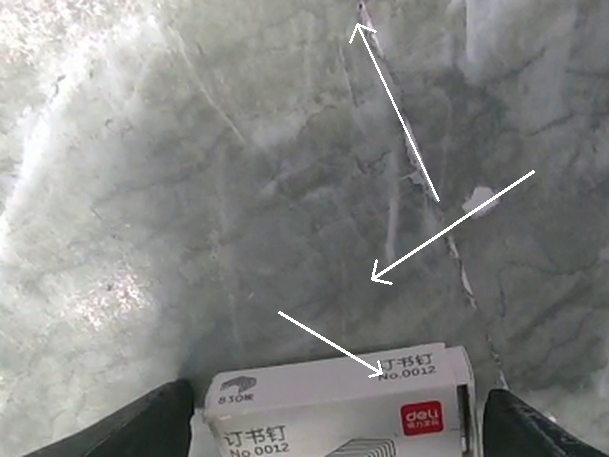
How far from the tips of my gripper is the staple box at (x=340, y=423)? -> 0.013 m.
